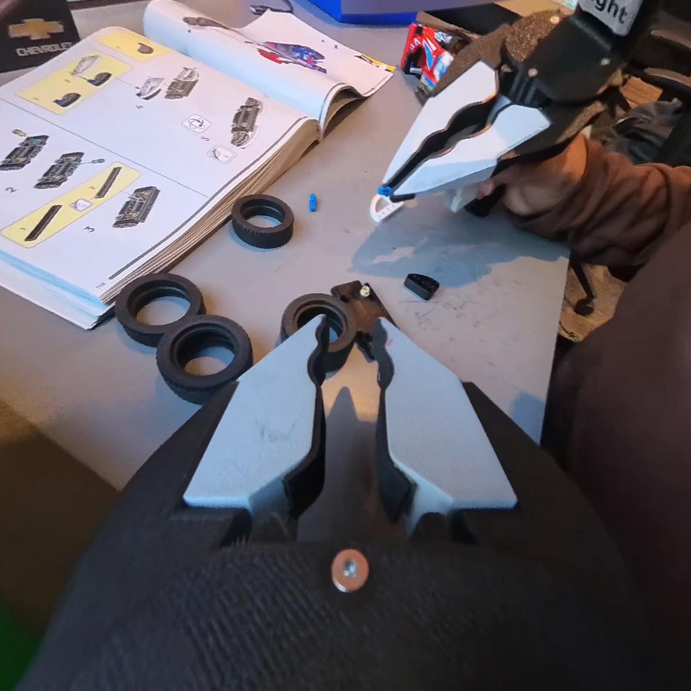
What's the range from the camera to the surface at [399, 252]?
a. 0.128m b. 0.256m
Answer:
b. 0.256m
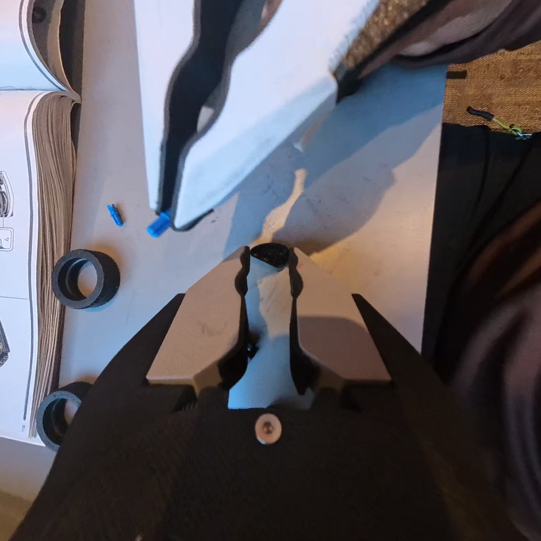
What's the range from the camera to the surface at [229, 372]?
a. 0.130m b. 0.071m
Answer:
b. 0.071m
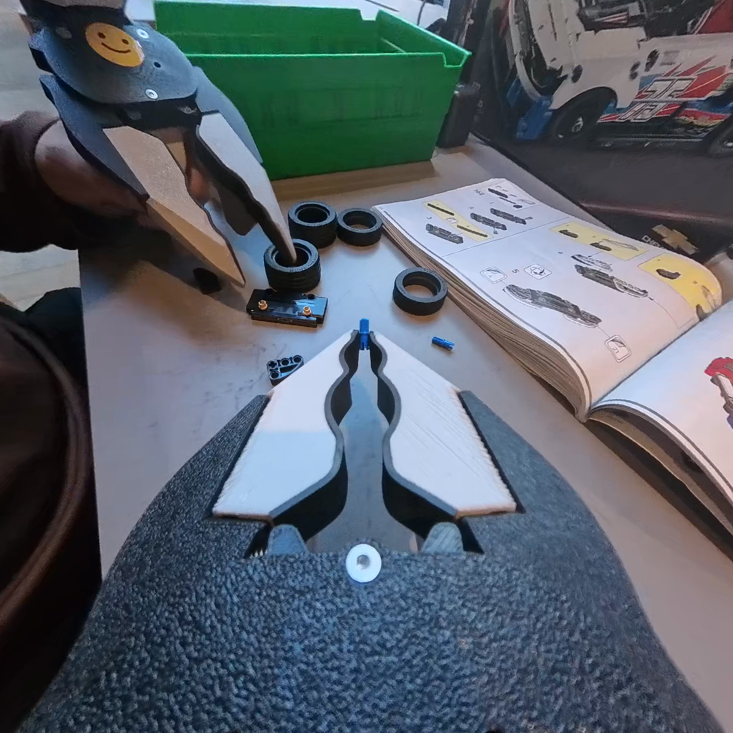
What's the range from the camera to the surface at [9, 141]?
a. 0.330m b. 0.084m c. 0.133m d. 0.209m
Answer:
d. 0.209m
